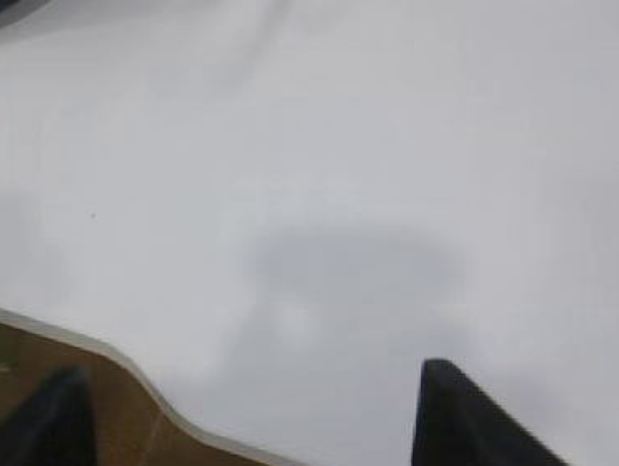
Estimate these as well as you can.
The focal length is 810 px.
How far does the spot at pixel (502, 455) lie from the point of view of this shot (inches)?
I'd say 3.6 in.
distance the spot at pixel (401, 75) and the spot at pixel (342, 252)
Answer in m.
roughly 0.133 m
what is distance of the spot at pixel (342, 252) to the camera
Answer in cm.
Approximately 42.1 cm.
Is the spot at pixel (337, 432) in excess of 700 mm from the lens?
no
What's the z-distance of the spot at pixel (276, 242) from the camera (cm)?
The camera is 41.8 cm from the spot at pixel (276, 242).
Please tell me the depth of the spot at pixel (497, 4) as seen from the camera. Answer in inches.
Looks like 21.3 in.
